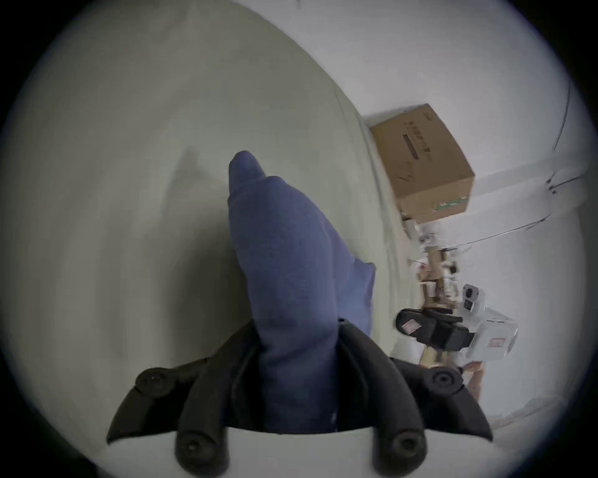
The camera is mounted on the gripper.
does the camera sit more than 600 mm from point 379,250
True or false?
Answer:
false
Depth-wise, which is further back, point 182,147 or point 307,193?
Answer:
point 307,193
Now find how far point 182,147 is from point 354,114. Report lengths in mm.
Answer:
~925 mm
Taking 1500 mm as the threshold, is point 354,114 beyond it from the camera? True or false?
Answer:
false
